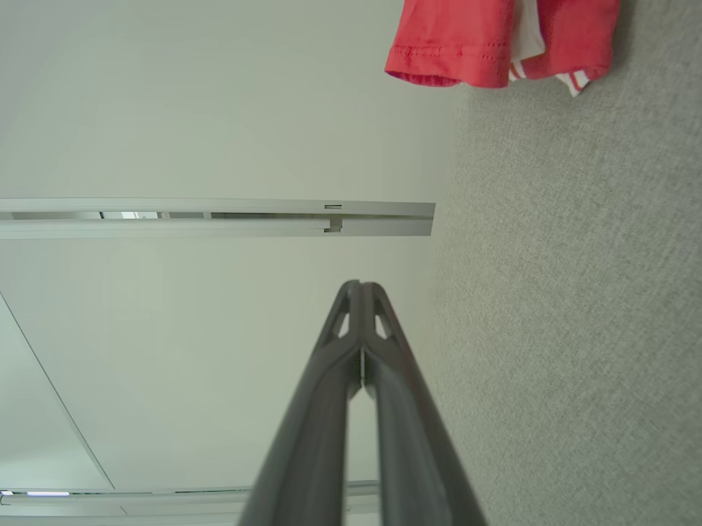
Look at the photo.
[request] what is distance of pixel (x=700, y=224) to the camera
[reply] 121 millimetres
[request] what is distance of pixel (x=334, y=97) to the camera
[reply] 512 millimetres
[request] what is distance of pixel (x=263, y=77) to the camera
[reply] 488 millimetres
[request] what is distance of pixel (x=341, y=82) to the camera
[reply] 508 millimetres
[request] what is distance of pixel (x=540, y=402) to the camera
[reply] 212 millimetres
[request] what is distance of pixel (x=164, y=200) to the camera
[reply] 539 millimetres
